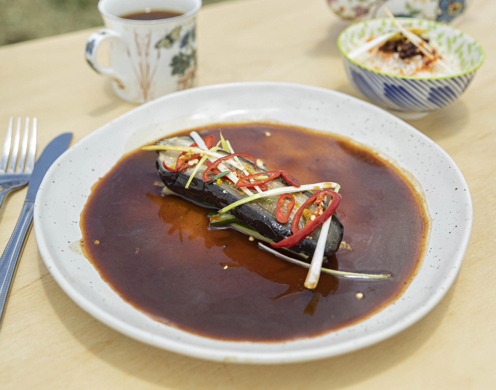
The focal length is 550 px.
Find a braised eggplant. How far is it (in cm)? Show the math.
Position in the image: (234, 193)
Edge pixels: (156, 159), (338, 247)
Apparent span = √((338 − 156)² + (247 − 159)²) = 202 px
Physical span ≈ 12.9 cm
Distance = focal length × physical span ÷ apparent span = 550 × 12.9 ÷ 202 = 35.1 cm
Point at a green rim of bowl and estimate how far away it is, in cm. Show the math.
Position in the image: (413, 77)
Edge pixels: (337, 43), (485, 58)
Apparent span = √((485 − 337)² + (58 − 43)²) = 149 px
Physical span ≈ 11.5 cm
Distance = focal length × physical span ÷ apparent span = 550 × 11.5 ÷ 149 = 42.4 cm
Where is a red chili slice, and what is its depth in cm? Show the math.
Position in the image: (312, 225)
Edge pixels: (275, 247), (338, 193)
Apparent span = √((338 − 275)² + (247 − 193)²) = 83 px
Physical span ≈ 4.9 cm
Distance = focal length × physical span ÷ apparent span = 550 × 4.9 ÷ 83 = 32.5 cm
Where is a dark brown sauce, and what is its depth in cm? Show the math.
Position in the image: (254, 277)
Edge pixels: (83, 250), (425, 232)
Apparent span = √((425 − 83)² + (250 − 232)²) = 342 px
Physical span ≈ 20.9 cm
Distance = focal length × physical span ÷ apparent span = 550 × 20.9 ÷ 342 = 33.6 cm
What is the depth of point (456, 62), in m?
0.471
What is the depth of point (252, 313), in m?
0.300
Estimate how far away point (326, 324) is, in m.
0.294
